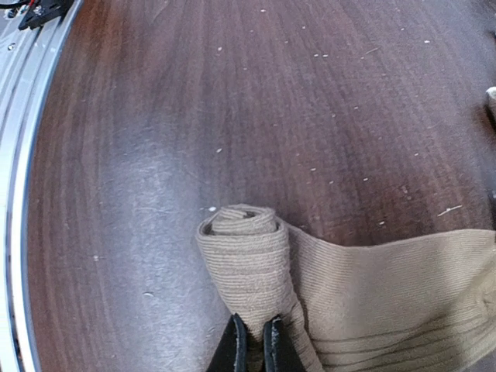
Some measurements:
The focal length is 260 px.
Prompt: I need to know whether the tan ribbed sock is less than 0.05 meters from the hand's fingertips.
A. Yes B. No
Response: B. No

